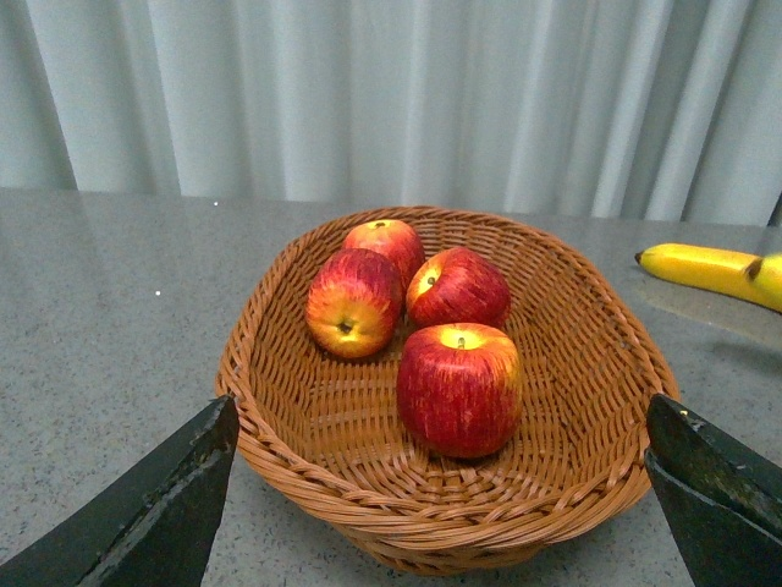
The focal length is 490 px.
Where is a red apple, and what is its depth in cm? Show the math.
Pixel: (457, 286)
Edges: (408, 286), (509, 287)
Apparent size = sqrt((509 - 408)**2 + (287 - 286)**2) = 101 px
Physical size ~ 6.8 cm
Distance = focal length * physical size / apparent size = 490 * 6.8 / 101 = 33.0 cm
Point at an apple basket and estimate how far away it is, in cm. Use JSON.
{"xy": [324, 437], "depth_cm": 27.4}
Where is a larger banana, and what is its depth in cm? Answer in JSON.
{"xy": [742, 275], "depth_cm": 45.1}
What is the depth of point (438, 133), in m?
0.627
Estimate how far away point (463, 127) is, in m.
0.640
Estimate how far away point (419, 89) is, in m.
0.589
